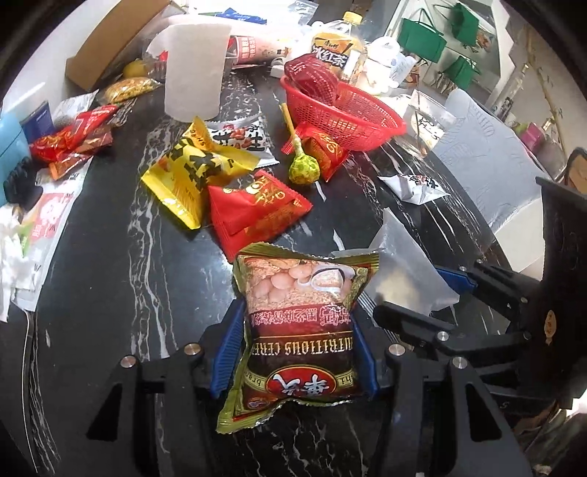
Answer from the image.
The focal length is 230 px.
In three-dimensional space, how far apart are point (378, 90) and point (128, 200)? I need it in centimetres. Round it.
53
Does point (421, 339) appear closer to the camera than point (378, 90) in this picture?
yep
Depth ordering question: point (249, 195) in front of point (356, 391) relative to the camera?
nope
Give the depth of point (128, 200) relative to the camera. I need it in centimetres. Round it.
14
